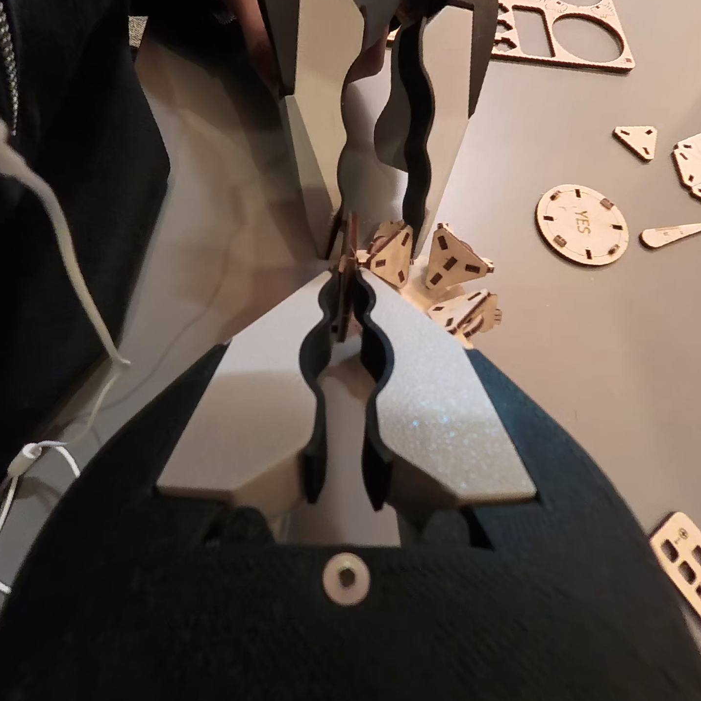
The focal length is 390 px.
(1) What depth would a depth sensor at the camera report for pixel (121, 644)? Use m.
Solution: Roughly 0.048 metres from the viewpoint.
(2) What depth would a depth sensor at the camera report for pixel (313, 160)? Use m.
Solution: Roughly 0.145 metres from the viewpoint.
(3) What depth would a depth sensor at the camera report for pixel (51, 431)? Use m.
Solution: Roughly 0.164 metres from the viewpoint.
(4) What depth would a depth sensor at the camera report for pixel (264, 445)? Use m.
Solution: Roughly 0.074 metres from the viewpoint.
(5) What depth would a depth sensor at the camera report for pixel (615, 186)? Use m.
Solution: Roughly 0.231 metres from the viewpoint.
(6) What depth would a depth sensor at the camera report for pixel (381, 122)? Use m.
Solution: Roughly 0.195 metres from the viewpoint.
